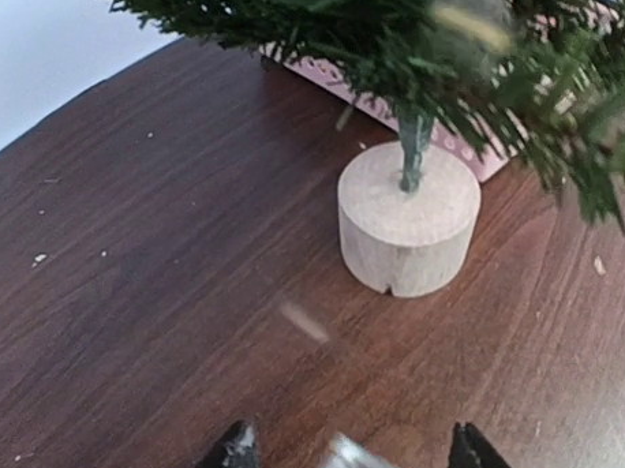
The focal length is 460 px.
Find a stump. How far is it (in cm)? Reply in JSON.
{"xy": [405, 242], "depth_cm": 22.4}
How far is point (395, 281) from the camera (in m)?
0.25
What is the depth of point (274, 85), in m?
0.40
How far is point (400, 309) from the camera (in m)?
0.25
